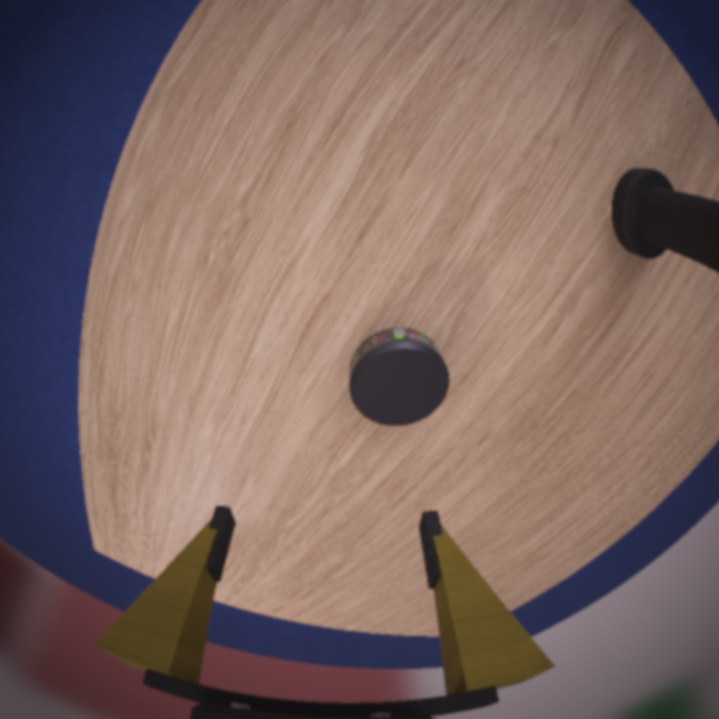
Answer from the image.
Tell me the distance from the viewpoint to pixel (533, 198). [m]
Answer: 0.236 metres
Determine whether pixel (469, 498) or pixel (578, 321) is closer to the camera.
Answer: pixel (578, 321)
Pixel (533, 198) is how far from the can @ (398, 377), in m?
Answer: 0.189 metres
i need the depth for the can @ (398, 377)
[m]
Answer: 0.274 metres
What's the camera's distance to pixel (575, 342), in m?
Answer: 0.303 metres
